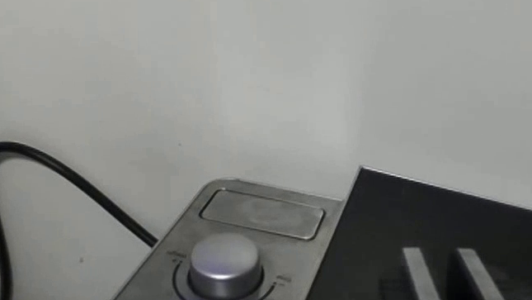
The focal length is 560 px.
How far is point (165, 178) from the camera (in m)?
0.345
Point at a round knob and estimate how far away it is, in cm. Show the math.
Location: (223, 261)
Opposite edges: (188, 267), (262, 267)
Span in pixels = 262 − 188 = 74 px
Real span ≈ 3.1 cm
Distance = focal length × real span / span in pixels = 560 × 3.1 / 74 = 23.5 cm
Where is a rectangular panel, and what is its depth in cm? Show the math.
Location: (261, 212)
Opposite edges: (208, 201), (319, 225)
Span in pixels = √((319 − 208)² + (225 − 201)²) = 114 px
Real span ≈ 6.0 cm
Distance = focal length × real span / span in pixels = 560 × 6.0 / 114 = 29.5 cm
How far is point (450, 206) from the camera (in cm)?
28.8
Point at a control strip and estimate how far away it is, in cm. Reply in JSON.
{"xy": [294, 278], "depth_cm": 25.1}
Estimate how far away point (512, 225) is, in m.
0.279
